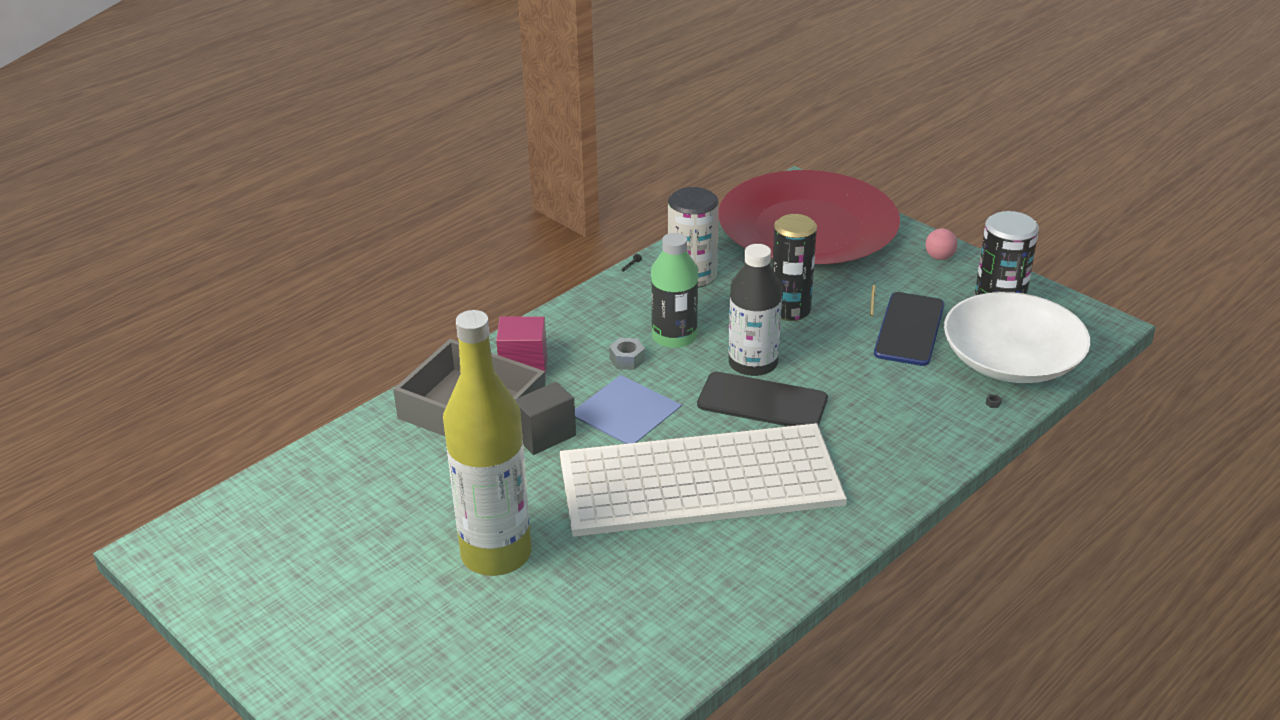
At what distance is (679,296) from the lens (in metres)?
1.755

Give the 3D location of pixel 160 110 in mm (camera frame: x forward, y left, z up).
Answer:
(3959, 1330, 692)

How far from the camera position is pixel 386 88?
4.048 meters

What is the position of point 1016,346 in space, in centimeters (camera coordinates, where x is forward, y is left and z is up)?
(178.7, -47.1, 1.7)

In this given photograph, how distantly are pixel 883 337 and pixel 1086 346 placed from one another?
24.4 cm

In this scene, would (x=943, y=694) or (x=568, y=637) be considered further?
(x=943, y=694)

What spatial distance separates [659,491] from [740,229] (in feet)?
1.834

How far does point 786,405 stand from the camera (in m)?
1.693

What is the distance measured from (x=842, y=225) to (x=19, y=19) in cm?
315.5

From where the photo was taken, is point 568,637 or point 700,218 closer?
point 568,637

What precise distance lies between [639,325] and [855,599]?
852 millimetres

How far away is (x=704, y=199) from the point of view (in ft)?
6.081

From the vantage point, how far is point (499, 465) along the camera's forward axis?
4.595ft

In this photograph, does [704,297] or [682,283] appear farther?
[704,297]

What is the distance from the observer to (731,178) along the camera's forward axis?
3.615 metres

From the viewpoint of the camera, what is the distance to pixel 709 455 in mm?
1609

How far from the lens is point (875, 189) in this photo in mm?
2064
